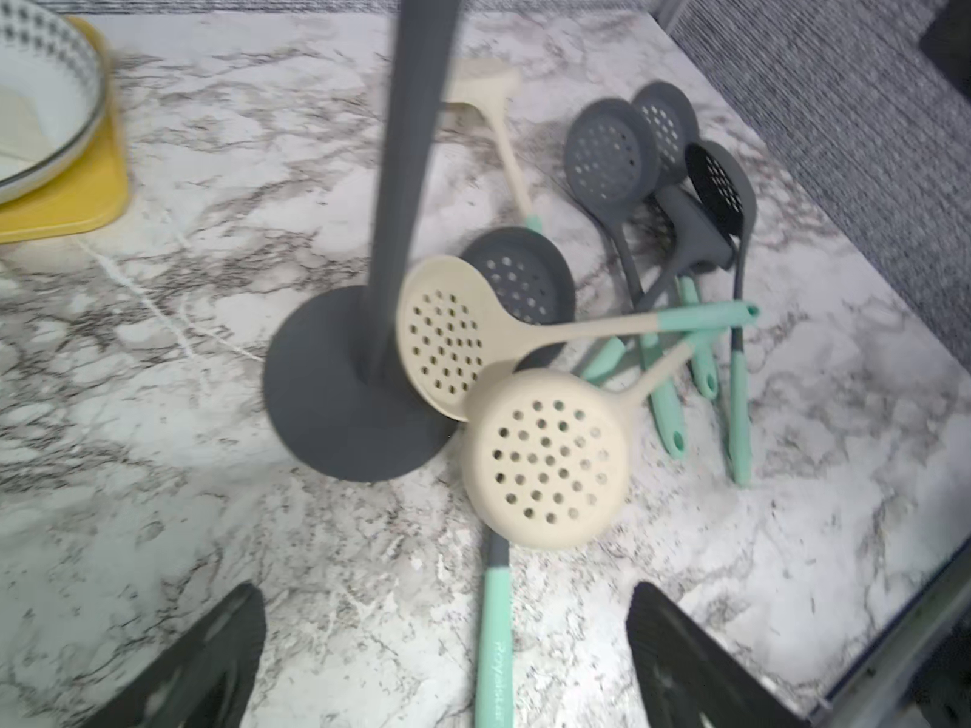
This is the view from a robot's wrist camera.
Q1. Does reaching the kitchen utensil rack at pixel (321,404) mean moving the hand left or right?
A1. left

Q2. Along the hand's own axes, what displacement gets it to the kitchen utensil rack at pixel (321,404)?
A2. Left by 3.0 in / down by 2.0 in / forward by 6.5 in.

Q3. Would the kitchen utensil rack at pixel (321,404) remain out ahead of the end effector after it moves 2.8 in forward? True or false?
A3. True.

